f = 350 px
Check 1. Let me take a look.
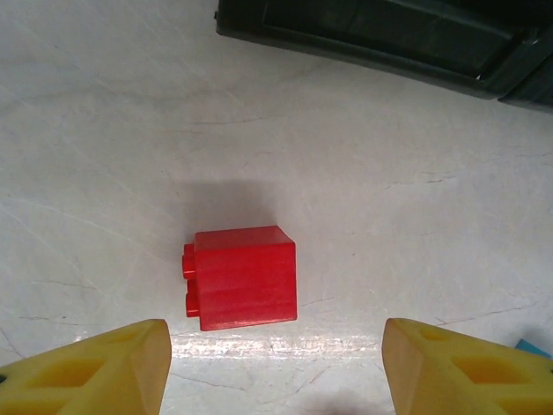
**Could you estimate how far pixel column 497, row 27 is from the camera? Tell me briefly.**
Close to 0.123 m.

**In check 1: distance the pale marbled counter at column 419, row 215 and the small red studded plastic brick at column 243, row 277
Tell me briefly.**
Approximately 0.101 m.

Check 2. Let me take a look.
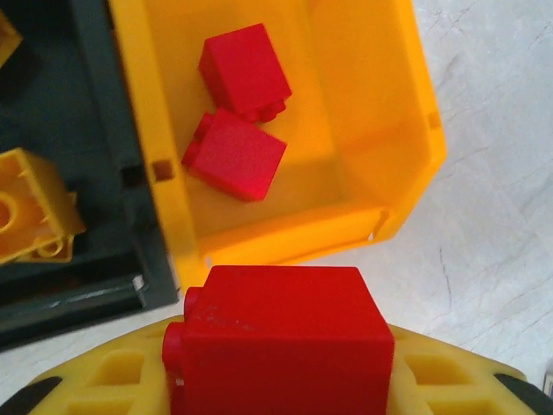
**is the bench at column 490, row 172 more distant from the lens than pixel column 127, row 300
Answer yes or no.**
Yes

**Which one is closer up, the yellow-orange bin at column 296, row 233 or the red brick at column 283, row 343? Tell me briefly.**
The red brick, it seems.

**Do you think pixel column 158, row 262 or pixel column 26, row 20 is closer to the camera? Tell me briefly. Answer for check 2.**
Pixel column 158, row 262 is the nearer one.

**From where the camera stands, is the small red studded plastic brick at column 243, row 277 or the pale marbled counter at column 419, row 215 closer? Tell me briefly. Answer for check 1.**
The small red studded plastic brick is nearer the lens.

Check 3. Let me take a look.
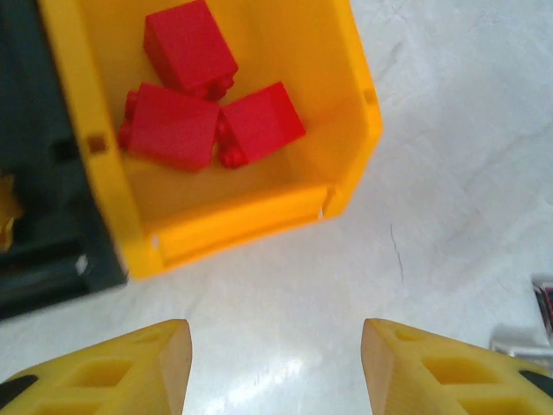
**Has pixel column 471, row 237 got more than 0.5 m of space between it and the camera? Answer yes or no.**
No

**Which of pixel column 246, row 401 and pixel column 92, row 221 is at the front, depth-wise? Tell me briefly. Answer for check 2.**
Looks like pixel column 246, row 401.

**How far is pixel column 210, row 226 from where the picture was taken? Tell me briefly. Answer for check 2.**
About 0.193 m.

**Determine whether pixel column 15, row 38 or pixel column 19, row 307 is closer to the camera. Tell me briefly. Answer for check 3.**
Pixel column 15, row 38, I think.

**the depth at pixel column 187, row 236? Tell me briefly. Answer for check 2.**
Pixel column 187, row 236 sits about 0.124 m away.

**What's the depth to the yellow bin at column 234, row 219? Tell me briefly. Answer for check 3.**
Maybe 0.166 m.

